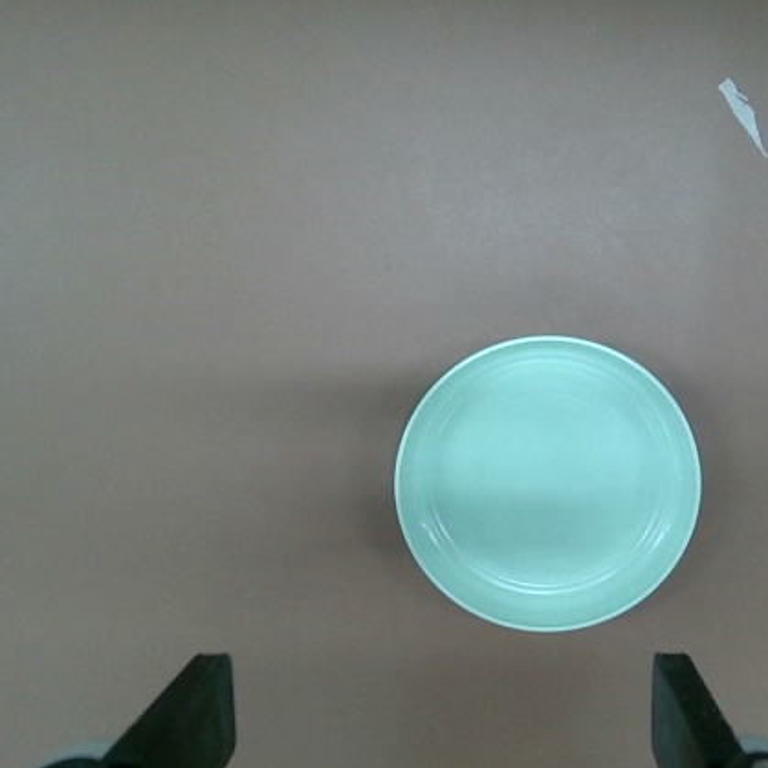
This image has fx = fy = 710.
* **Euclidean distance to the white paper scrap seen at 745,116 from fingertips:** 41 centimeters
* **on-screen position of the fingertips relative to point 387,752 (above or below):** Above
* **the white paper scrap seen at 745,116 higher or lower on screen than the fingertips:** Higher
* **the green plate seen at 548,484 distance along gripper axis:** 31 centimeters
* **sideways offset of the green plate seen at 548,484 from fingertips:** Right: 5 centimeters
